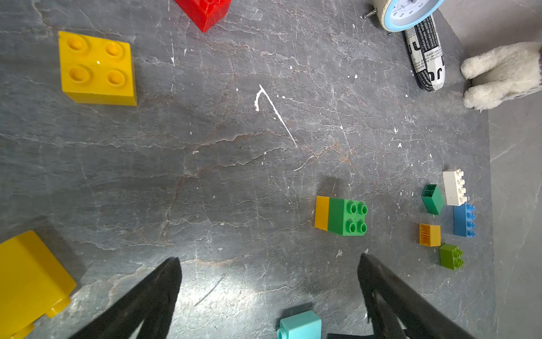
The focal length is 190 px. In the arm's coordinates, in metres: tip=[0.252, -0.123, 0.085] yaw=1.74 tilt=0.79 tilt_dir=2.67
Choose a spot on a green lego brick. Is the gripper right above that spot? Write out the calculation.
Green lego brick: pixel (347, 224)
Spot straight below the gripper: (225, 238)
Error right in the picture ≈ 0.101 m
Error up in the picture ≈ 0.008 m
Picture right, in the arm's axes = (cos(yaw), sin(yaw)) = (cos(1.74), sin(1.74)) = (-0.168, 0.986)
Picture up, in the arm's axes = (-sin(yaw), cos(yaw)) = (-0.986, -0.168)
Move = error right * picture right + error up * picture up = 0.101 * (-0.168, 0.986) + 0.008 * (-0.986, -0.168) = (-0.025, 0.098) m
New position = tip + move = (0.252, -0.123) + (-0.025, 0.098) = (0.227, -0.025) m
Distance to move = sqrt((-0.025)^2 + 0.098^2) = 0.101 m
Lined up (within 0.02 m)? 0.101 >= 0.02, so no
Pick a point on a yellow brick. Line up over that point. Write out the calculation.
Yellow brick: pixel (96, 65)
Spot straight below the gripper: (225, 238)
Error right in the picture ≈ -0.086 m
Error up in the picture ≈ 0.104 m
Picture right, in the arm's axes = (cos(yaw), sin(yaw)) = (cos(1.74), sin(1.74)) = (-0.168, 0.986)
Picture up, in the arm's axes = (-sin(yaw), cos(yaw)) = (-0.986, -0.168)
Move = error right * picture right + error up * picture up = -0.086 * (-0.168, 0.986) + 0.104 * (-0.986, -0.168) = (-0.088, -0.102) m
New position = tip + move = (0.252, -0.123) + (-0.088, -0.102) = (0.164, -0.225) m
Distance to move = sqrt((-0.088)^2 + (-0.102)^2) = 0.135 m
Already lined up (within 0.02 m)? 0.135 >= 0.02, so no
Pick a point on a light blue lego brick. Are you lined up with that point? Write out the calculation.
Light blue lego brick: pixel (300, 326)
Spot straight below the gripper: (225, 238)
Error right in the picture ≈ 0.067 m
Error up in the picture ≈ -0.077 m
Picture right, in the arm's axes = (cos(yaw), sin(yaw)) = (cos(1.74), sin(1.74)) = (-0.168, 0.986)
Picture up, in the arm's axes = (-sin(yaw), cos(yaw)) = (-0.986, -0.168)
Move = error right * picture right + error up * picture up = 0.067 * (-0.168, 0.986) + (-0.077) * (-0.986, -0.168) = (0.065, 0.079) m
New position = tip + move = (0.252, -0.123) + (0.065, 0.079) = (0.317, -0.044) m
Distance to move = sqrt(0.065^2 + 0.079^2) = 0.102 m
Lined up (within 0.02 m)? 0.102 >= 0.02, so no
